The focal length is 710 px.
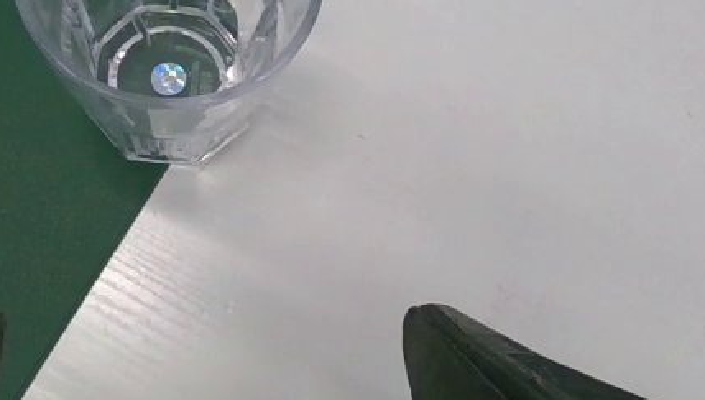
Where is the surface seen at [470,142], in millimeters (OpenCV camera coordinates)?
(45, -22, 296)

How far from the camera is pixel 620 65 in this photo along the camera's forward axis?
32.2cm

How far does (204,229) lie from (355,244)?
0.189 ft

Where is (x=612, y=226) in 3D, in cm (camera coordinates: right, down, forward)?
(10.0, 1.1, 30.3)

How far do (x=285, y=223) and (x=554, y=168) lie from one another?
0.365ft

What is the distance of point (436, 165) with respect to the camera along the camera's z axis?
0.952 ft

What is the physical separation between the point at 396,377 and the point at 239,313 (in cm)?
6.3

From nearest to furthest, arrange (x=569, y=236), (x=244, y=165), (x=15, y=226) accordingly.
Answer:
(x=15, y=226) → (x=244, y=165) → (x=569, y=236)

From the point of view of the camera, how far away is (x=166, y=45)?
0.868 feet

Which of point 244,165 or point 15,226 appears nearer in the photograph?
point 15,226

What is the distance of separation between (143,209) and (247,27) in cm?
7.7

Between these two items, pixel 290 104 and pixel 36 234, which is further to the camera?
pixel 290 104

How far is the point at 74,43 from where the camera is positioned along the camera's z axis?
0.224 meters

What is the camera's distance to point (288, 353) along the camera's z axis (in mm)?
258

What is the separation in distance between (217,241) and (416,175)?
8.2 centimetres

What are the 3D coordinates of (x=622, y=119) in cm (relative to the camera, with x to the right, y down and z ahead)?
(10.7, -3.2, 31.6)

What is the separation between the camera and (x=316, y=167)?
0.278 meters

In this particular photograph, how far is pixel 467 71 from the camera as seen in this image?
30.4 centimetres

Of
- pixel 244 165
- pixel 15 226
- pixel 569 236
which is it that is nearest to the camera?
pixel 15 226

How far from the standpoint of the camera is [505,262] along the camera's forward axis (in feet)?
0.944

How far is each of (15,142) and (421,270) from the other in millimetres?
161

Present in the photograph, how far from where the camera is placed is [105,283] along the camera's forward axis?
0.246m

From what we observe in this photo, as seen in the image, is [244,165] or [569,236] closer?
[244,165]
